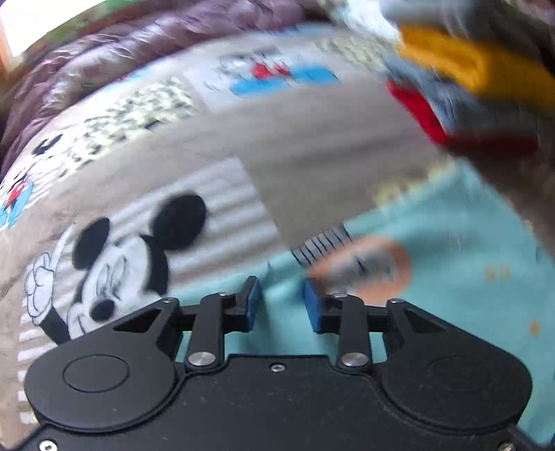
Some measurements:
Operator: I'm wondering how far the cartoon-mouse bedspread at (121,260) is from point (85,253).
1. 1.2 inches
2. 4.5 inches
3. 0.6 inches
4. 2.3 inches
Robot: 4.
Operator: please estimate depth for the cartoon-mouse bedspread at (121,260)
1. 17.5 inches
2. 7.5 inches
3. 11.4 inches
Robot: 2.
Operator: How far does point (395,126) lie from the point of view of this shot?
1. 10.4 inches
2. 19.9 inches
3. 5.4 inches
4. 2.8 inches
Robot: 1.
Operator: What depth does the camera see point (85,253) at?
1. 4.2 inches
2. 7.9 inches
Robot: 2.
